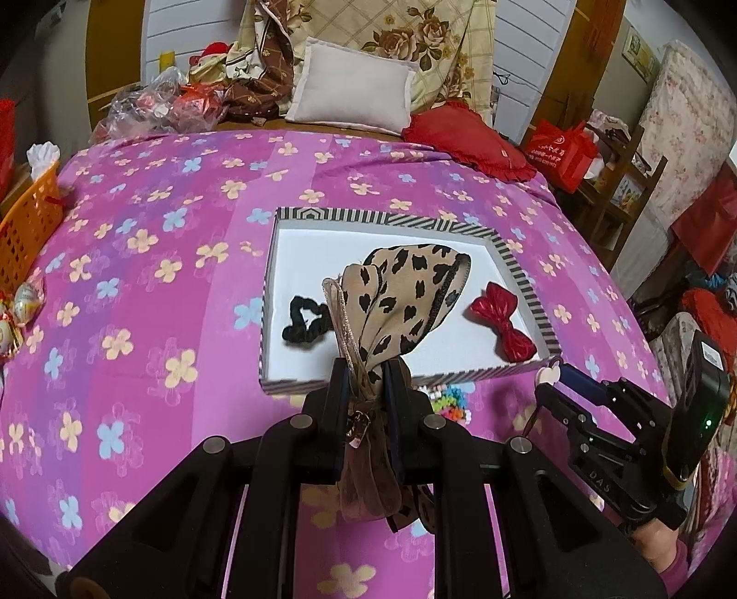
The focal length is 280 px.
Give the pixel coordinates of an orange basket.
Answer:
[22,226]

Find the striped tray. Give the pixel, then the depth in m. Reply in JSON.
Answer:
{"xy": [405, 220], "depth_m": 0.377}

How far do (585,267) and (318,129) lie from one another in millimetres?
816

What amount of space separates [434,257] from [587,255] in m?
0.709

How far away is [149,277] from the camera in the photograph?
27.0 cm

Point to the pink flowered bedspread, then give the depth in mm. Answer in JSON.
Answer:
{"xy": [138, 276], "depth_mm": 266}

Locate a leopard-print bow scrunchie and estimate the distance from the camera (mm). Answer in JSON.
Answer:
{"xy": [396, 299], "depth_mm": 112}

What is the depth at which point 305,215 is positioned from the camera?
1.143 ft

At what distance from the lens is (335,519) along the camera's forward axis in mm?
173

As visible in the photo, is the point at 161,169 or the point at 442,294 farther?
the point at 161,169

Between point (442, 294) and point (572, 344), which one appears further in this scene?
point (572, 344)

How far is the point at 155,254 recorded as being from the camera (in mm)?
291

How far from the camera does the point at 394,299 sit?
11.2cm

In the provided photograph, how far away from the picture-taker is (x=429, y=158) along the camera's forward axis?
62.0cm

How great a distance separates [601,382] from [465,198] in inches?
18.22

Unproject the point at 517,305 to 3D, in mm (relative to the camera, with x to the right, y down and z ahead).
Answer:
(197, 5, 331)

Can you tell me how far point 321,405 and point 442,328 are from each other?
249 millimetres

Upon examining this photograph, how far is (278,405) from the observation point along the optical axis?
0.225 m

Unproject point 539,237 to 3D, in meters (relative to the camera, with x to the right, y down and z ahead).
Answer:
(0.378, -0.138, 0.522)

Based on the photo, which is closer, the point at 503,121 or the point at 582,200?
the point at 582,200

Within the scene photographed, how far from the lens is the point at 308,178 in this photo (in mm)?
438
